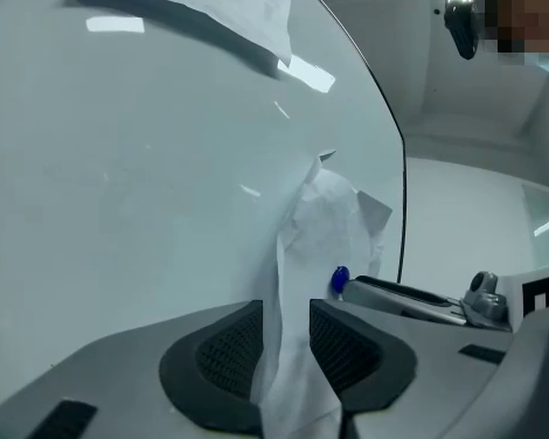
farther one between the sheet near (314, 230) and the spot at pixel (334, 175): spot at pixel (334, 175)
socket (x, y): Socket not found
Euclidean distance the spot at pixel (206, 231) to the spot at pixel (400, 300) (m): 0.140
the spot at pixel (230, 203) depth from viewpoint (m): 0.110
